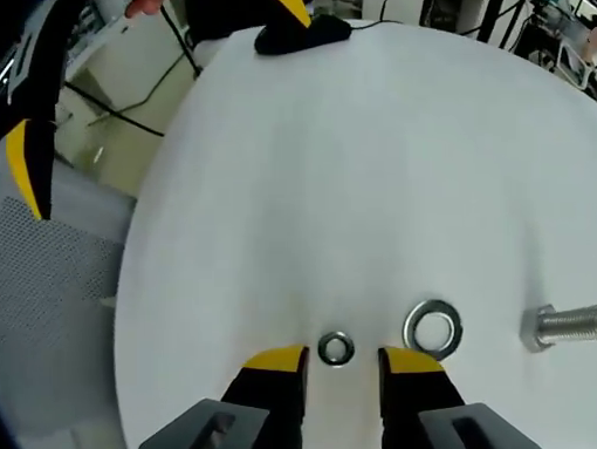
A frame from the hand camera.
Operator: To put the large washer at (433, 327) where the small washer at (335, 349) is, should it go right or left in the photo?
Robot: left
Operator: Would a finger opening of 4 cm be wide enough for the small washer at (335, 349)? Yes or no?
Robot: yes
